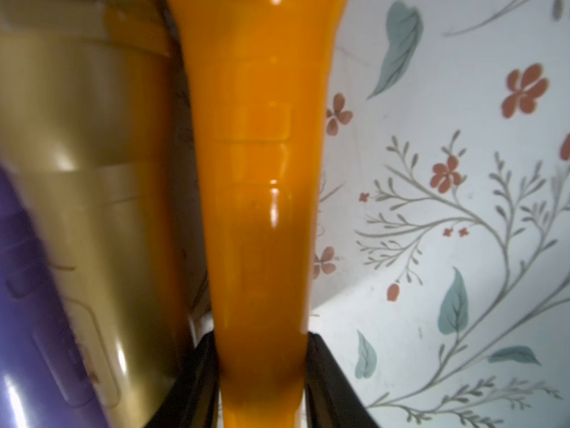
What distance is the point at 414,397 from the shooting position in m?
0.130

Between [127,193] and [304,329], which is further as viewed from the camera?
[304,329]

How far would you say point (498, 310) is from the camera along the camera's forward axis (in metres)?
0.120

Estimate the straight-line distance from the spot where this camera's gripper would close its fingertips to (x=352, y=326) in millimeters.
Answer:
43

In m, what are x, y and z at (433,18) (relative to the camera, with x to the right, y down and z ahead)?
(0.049, -0.061, 0.084)

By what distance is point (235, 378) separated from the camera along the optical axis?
0.078 m

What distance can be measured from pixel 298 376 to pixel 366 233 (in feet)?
0.185

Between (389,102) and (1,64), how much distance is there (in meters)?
0.106

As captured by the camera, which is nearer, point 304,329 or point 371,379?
point 304,329

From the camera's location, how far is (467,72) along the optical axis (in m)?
0.090

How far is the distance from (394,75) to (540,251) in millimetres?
97

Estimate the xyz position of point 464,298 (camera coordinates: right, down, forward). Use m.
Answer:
(0.080, 0.035, 0.116)

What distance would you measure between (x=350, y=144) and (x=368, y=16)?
3.9cm

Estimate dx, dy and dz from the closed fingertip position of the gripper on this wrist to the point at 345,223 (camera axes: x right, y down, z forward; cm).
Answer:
(3.2, -4.6, 0.5)

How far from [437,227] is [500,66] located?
0.187 ft

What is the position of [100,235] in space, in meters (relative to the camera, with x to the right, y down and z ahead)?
(-0.046, 0.005, 0.056)

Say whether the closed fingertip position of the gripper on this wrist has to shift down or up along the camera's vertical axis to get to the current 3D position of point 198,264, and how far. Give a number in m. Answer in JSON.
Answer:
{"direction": "up", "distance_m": 0.029}

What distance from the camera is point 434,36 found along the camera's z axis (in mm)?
85

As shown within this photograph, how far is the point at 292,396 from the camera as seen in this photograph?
8.3 centimetres

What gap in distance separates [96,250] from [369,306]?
10.6 centimetres

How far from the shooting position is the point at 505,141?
9.8 cm

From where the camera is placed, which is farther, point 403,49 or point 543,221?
point 543,221

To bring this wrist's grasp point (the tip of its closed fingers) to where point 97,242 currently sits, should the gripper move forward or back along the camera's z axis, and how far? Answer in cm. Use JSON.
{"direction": "back", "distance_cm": 4.0}

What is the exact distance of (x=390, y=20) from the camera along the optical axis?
82mm

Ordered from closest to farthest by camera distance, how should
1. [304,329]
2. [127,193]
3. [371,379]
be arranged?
[127,193]
[304,329]
[371,379]

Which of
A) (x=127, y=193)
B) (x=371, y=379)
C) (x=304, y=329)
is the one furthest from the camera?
(x=371, y=379)

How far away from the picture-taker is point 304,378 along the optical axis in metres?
0.082
